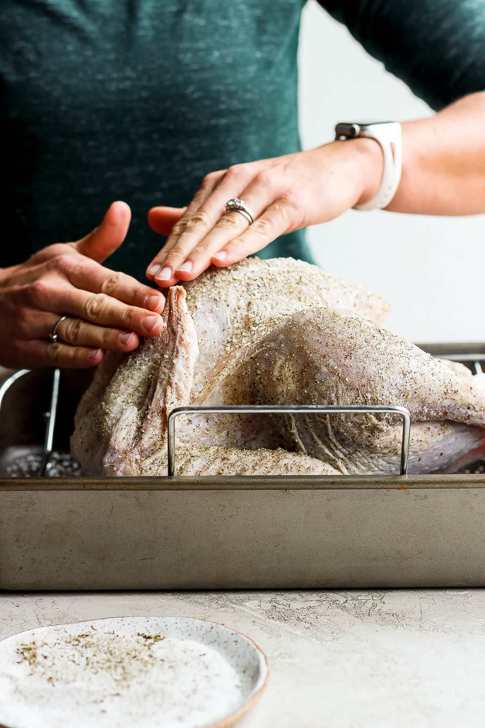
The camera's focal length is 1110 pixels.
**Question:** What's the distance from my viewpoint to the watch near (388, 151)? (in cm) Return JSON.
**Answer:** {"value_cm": 91.7}

